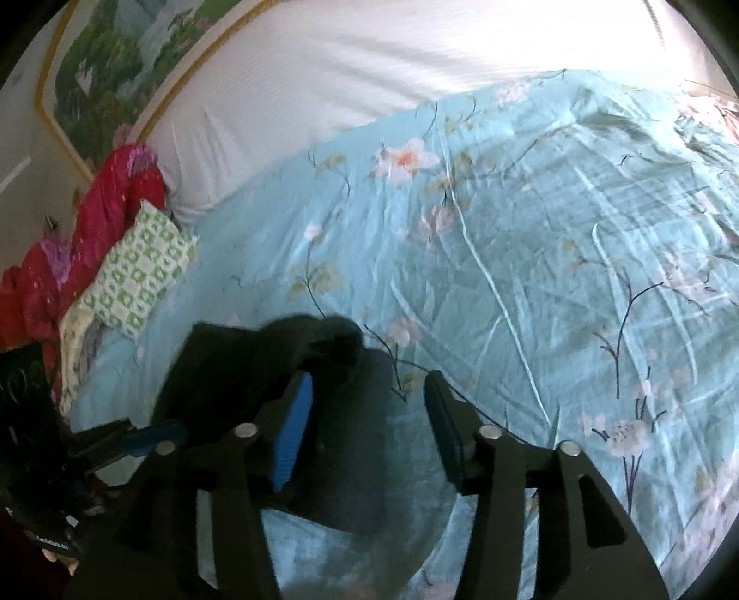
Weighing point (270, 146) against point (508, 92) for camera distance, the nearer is point (508, 92).
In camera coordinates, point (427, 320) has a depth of 21 cm.
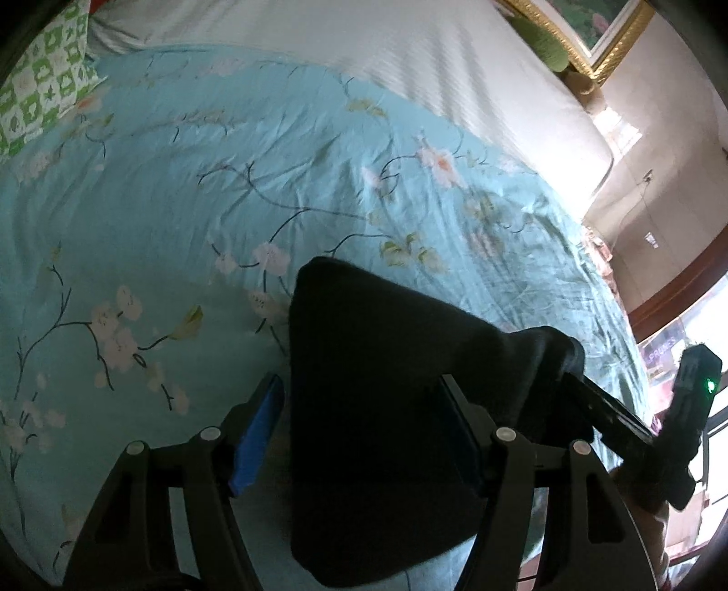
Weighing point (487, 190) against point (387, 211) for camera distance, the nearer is point (387, 211).
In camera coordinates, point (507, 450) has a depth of 6 cm.
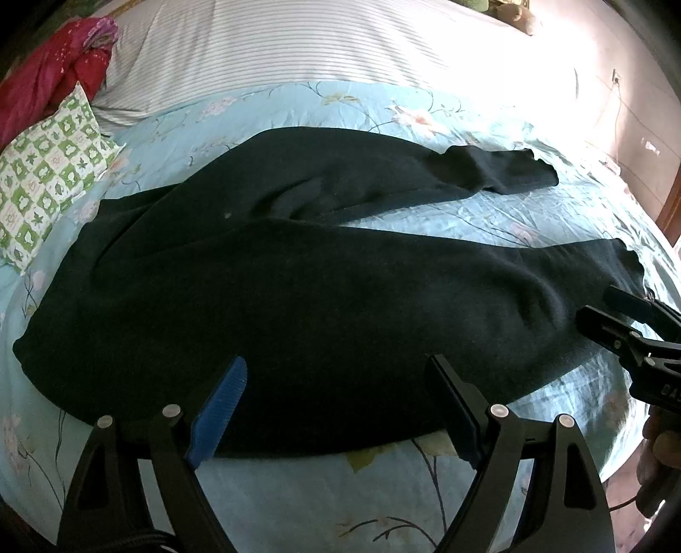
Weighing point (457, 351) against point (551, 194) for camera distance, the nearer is point (457, 351).
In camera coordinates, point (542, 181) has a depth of 29 cm.
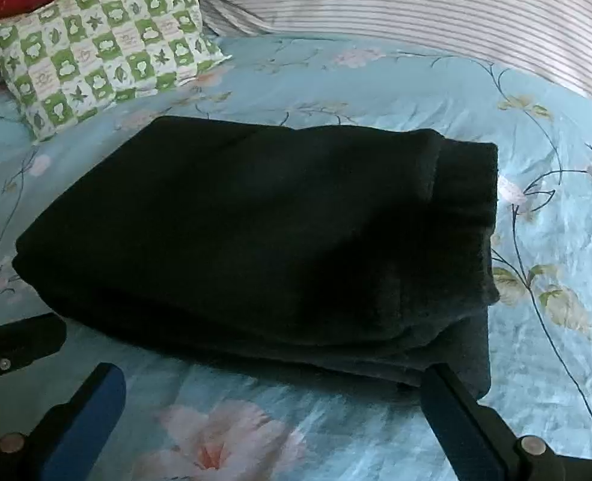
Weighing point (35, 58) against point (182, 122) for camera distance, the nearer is point (182, 122).
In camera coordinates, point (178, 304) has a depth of 14 cm.
